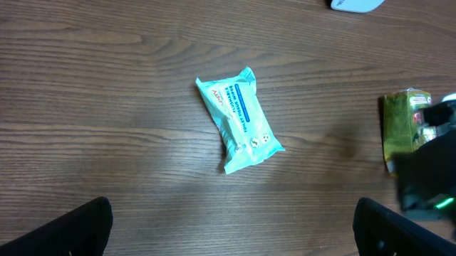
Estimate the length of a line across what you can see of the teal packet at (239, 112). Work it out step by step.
Physical span ≈ 11.3 cm
Endpoints: (228, 78), (256, 163)
Span in pixels = √((256 - 228)² + (163 - 78)²) = 89 px
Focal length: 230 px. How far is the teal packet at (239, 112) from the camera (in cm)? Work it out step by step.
Depth = focal length × physical span / span in pixels = 230 × 11.3 / 89 = 29.2 cm
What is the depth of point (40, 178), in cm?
25.5
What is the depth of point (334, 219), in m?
0.335
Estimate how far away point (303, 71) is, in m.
0.354
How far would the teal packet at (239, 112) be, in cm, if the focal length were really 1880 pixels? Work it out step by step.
Depth = focal length × physical span / span in pixels = 1880 × 11.3 / 89 = 238.7 cm
